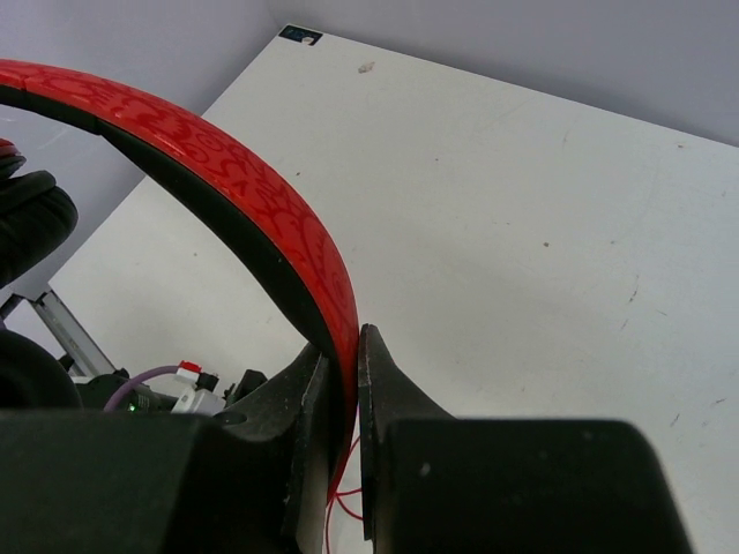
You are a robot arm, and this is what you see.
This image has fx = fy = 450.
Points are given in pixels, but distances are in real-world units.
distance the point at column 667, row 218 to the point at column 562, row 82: 24.3 cm
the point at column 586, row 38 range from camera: 54.8 cm
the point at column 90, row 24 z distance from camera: 71.5 cm
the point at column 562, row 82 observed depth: 62.4 cm
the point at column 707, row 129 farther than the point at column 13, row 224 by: 42.3 cm
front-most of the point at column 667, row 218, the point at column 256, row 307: The point at column 667, row 218
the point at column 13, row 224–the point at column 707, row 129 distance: 67.9 cm
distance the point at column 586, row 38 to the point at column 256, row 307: 55.1 cm
